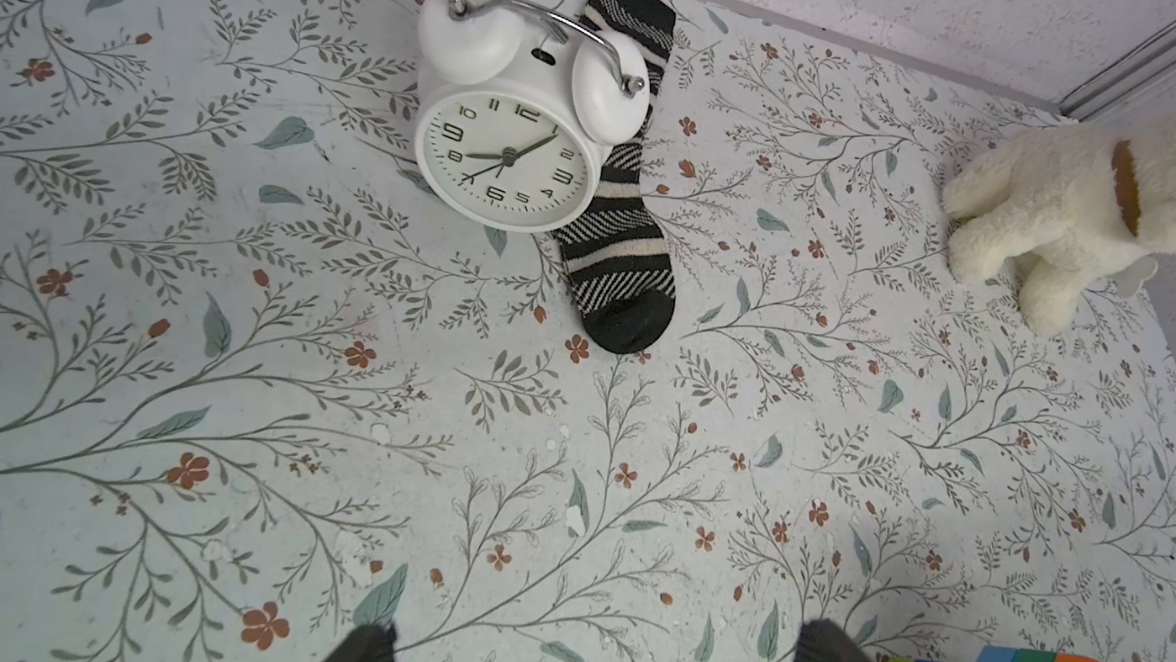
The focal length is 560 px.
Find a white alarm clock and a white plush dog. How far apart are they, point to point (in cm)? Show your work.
White alarm clock: at (534, 90), depth: about 26.7 cm
White plush dog: at (1078, 195), depth: about 46.7 cm
Difference in the image plane: about 42.5 cm
Depth difference = 46.7 - 26.7 = 20.0 cm
Distance = sqrt(difference in the image plane^2 + depth difference^2) = sqrt(42.5^2 + 20.0^2) = 47.0 cm
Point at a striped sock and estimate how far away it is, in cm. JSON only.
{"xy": [612, 244], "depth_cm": 37.6}
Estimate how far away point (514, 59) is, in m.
0.268
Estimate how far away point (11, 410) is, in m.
0.245
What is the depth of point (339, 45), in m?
0.359
